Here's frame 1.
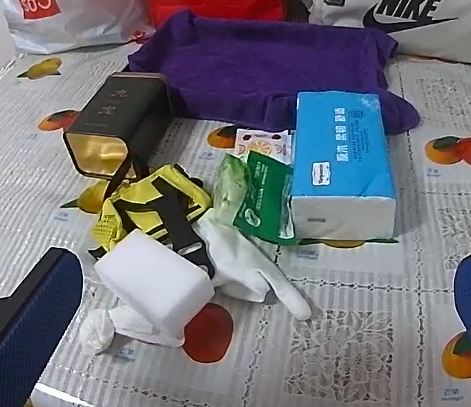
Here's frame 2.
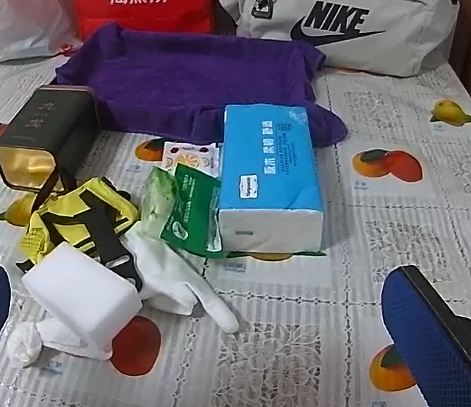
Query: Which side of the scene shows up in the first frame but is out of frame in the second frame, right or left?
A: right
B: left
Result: B: left
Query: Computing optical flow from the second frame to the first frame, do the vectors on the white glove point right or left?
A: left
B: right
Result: B: right
